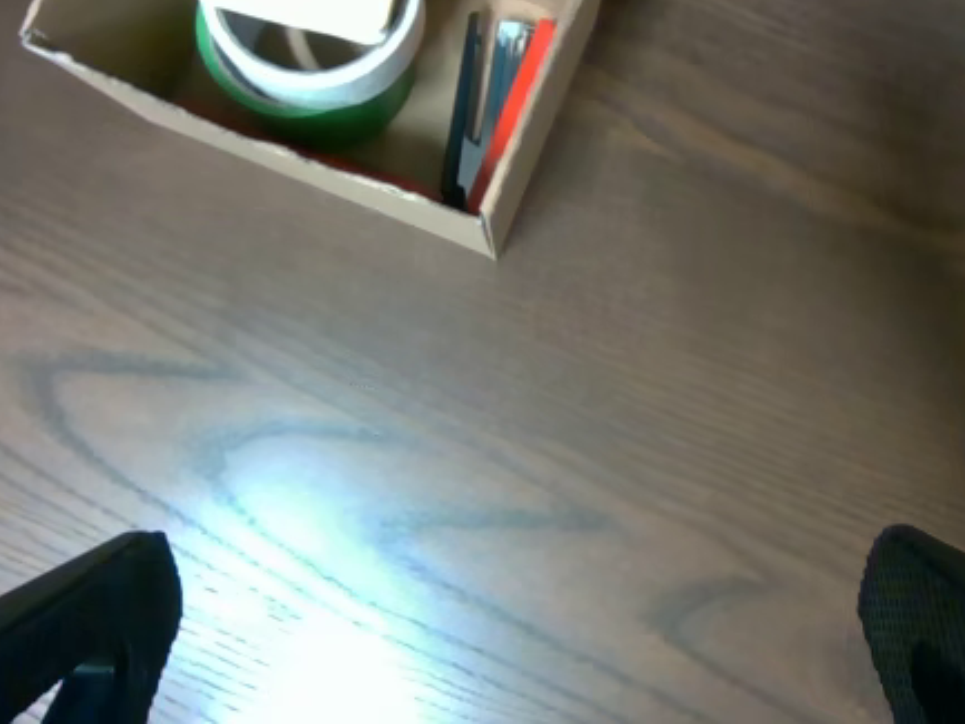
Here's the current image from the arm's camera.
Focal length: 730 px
Is the box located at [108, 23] on the left or right of the gripper as seen in the photo?
Left!
In the wrist camera image, does the gripper need to move up or down to point straight at the box?
Up.
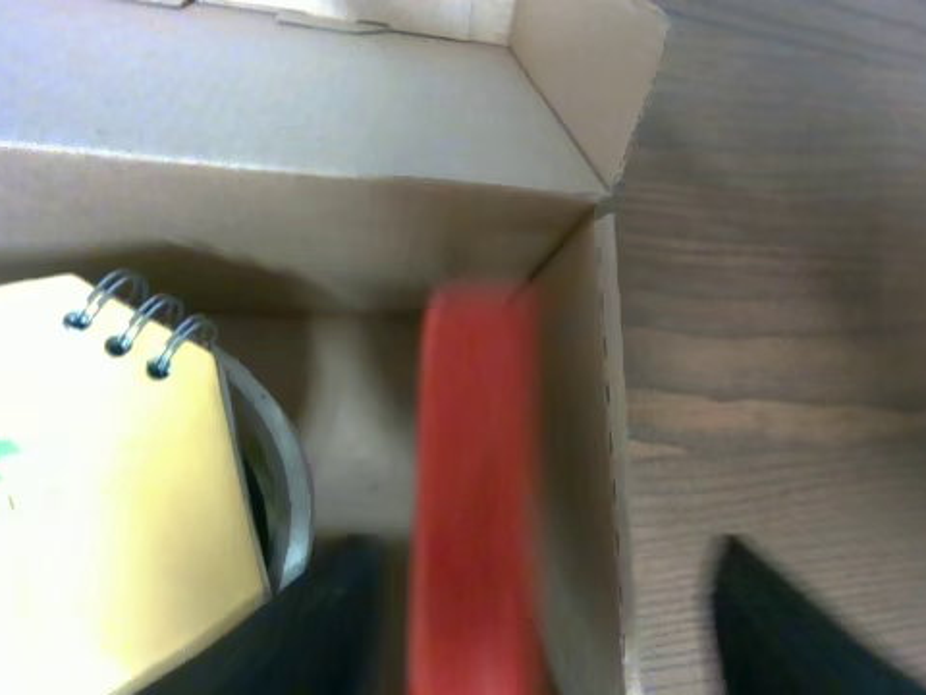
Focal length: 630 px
Is the box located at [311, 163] on the left or right of the gripper as seen in the photo?
Left!
In the wrist camera image, does the gripper need to move up or down to point straight at the box?
Up.
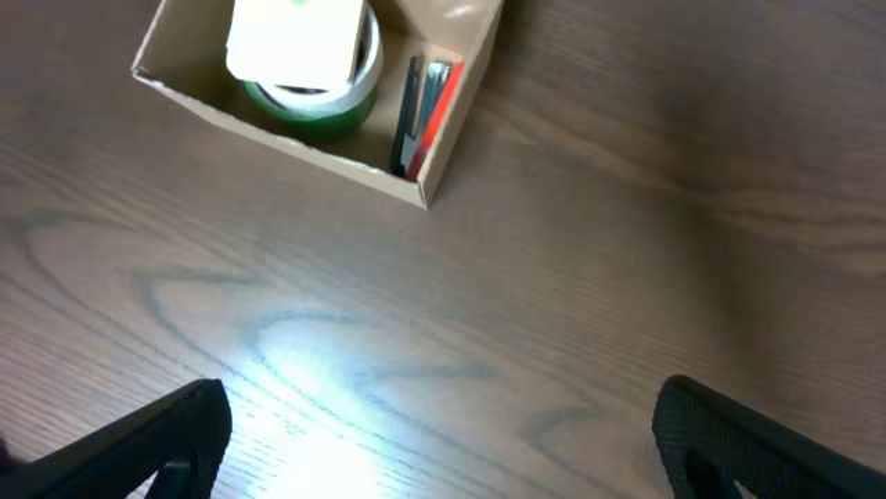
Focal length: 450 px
In the wrist camera image, does the gripper need to move up or down to point straight at the box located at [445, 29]?
Up.
